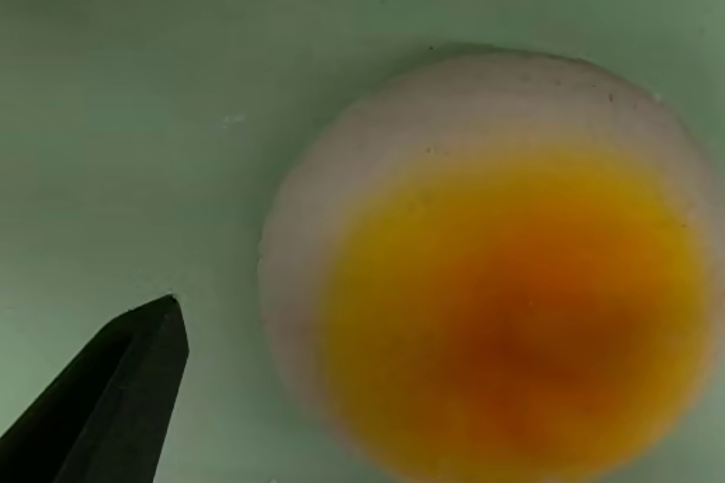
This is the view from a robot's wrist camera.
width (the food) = 67 mm
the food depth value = 124 mm
